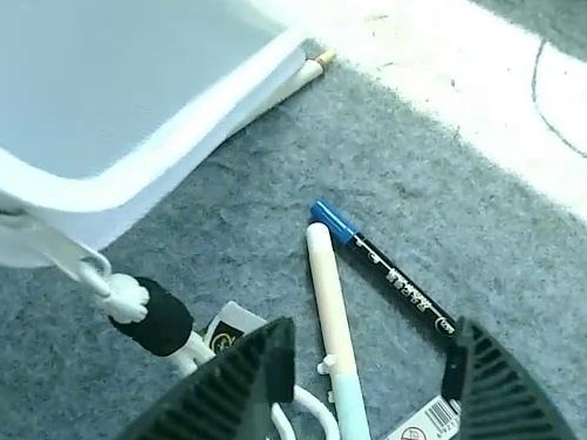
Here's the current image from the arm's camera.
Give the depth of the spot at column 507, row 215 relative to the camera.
25.7 centimeters
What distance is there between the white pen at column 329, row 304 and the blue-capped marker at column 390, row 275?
3.1 centimeters
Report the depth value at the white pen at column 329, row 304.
23.1 centimeters
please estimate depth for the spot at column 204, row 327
23.7 centimeters
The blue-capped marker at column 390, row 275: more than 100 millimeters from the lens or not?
yes
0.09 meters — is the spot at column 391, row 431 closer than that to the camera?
no
